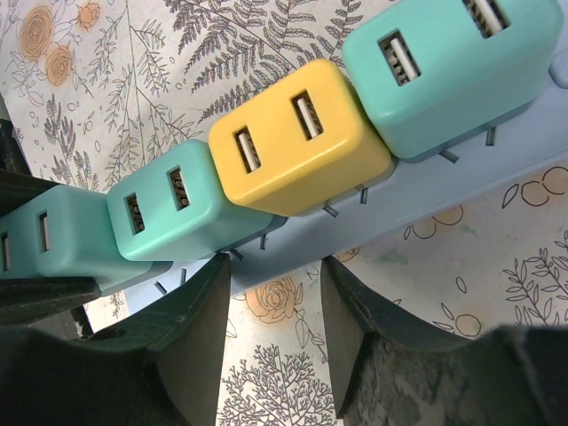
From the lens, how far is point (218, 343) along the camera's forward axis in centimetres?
11.2

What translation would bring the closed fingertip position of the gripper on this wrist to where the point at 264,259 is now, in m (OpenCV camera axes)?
(-0.005, -0.002, -0.003)

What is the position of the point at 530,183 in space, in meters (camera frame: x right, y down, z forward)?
(0.086, -0.010, 0.134)

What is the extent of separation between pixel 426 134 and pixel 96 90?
0.703 ft

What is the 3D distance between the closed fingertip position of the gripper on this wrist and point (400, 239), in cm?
5.0

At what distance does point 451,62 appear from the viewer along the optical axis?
3.14 inches

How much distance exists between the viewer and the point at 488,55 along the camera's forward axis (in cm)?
7.7

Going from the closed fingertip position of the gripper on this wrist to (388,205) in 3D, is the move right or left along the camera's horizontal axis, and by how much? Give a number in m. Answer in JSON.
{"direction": "right", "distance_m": 0.037}

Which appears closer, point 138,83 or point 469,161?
point 469,161

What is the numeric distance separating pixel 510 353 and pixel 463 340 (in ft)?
0.15

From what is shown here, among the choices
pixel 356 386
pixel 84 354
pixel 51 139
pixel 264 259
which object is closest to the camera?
pixel 84 354

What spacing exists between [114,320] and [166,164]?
144 mm

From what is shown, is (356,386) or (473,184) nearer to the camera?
(356,386)

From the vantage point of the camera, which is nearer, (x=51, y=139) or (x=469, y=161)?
(x=469, y=161)

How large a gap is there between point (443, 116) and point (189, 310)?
0.246 feet

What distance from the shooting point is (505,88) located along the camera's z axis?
8.7 cm

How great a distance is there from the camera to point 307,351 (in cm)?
16.5

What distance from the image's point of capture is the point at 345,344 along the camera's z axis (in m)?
0.09

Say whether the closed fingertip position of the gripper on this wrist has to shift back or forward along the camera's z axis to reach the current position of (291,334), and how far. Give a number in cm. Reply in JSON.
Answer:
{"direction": "forward", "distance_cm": 1.9}

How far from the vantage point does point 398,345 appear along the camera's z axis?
0.205ft

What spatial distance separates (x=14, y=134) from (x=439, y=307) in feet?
1.00

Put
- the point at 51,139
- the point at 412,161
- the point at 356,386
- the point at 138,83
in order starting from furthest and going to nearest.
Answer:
the point at 51,139 → the point at 138,83 → the point at 412,161 → the point at 356,386

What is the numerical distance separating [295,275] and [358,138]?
0.308 feet

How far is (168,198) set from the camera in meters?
0.11

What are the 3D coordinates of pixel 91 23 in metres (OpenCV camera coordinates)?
(-0.123, -0.121, 0.243)

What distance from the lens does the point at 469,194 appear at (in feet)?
0.39

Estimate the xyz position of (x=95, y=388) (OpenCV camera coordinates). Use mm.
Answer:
(-22, 21, 44)
